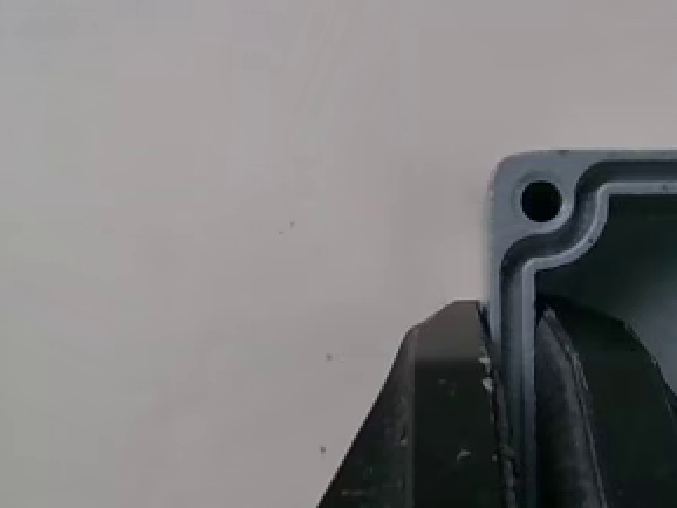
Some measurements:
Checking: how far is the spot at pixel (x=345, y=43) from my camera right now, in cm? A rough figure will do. 11 centimetres
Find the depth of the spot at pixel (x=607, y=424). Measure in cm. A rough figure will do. 7 centimetres
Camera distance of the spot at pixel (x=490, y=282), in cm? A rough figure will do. 10 centimetres
